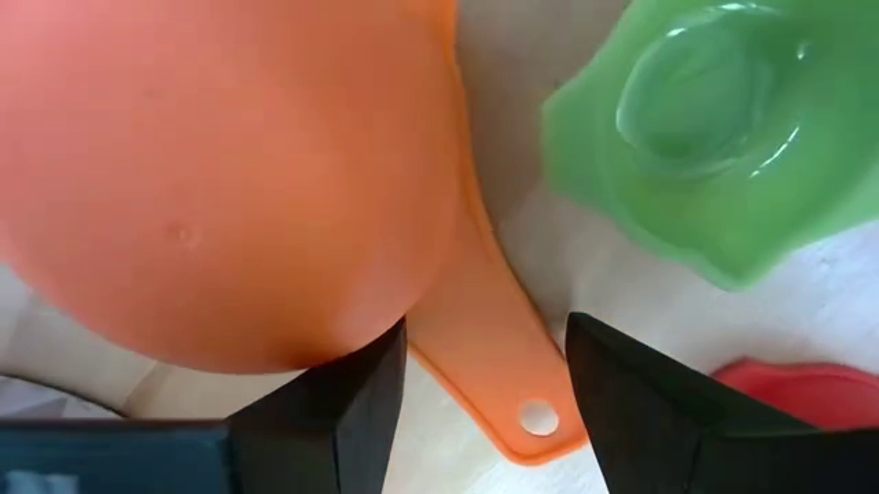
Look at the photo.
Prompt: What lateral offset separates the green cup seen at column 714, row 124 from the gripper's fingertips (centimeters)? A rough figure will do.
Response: right: 4

